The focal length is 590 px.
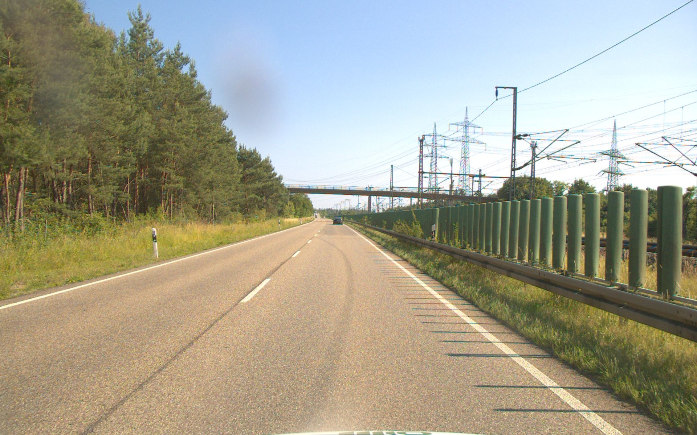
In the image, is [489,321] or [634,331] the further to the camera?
[489,321]

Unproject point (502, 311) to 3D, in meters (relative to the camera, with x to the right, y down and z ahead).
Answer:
(2.34, 1.48, 9.28)

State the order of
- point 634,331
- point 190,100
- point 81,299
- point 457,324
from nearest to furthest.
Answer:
1. point 634,331
2. point 457,324
3. point 81,299
4. point 190,100

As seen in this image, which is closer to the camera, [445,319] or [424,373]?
[424,373]

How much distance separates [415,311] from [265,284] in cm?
462

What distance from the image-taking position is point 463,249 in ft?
52.7

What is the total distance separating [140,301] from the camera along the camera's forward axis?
10522mm

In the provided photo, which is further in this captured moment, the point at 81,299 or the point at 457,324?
the point at 81,299

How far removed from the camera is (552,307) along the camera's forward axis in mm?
9257

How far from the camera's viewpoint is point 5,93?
18.6 meters

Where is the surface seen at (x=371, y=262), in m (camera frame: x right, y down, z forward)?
(0.61, 1.59, 20.23)

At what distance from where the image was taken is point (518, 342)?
24.3ft

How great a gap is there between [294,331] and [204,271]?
30.1ft

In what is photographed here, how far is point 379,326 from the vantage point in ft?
27.4

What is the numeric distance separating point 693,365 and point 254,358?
14.5ft

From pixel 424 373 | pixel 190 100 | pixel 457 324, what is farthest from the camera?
pixel 190 100

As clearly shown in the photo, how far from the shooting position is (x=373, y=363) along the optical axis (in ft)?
20.3

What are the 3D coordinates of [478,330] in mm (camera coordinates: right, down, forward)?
(1722, 1543, 8114)

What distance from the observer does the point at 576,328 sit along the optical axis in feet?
25.1

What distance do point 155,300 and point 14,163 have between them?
1120 cm

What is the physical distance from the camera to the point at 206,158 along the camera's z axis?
4042 centimetres

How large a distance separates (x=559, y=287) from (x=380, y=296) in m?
3.61

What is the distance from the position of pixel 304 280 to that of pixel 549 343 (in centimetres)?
803
